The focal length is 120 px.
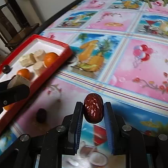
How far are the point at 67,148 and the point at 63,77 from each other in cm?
18.2

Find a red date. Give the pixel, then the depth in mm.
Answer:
(93, 107), 117 mm

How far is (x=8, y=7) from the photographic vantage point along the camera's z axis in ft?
4.112

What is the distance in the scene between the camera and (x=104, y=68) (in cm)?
22.1

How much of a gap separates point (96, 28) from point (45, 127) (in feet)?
0.916

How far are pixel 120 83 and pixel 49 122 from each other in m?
0.135

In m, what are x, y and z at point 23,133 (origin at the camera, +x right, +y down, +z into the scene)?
(-0.116, 0.095, 0.194)

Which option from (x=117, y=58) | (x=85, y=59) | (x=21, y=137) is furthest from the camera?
(x=85, y=59)

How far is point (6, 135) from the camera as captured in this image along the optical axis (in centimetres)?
20.1

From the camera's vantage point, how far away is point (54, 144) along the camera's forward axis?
0.222 feet

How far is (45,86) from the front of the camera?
0.800 ft

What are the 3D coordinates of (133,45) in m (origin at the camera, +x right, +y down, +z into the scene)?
(0.105, -0.080, 0.229)

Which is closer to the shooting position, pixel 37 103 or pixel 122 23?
pixel 37 103

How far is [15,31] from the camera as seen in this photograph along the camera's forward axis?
1.433 meters

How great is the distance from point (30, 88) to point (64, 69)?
83 millimetres

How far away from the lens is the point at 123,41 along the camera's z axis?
0.807ft

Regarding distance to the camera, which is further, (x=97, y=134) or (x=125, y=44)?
(x=125, y=44)

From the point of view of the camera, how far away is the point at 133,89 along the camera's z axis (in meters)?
0.178
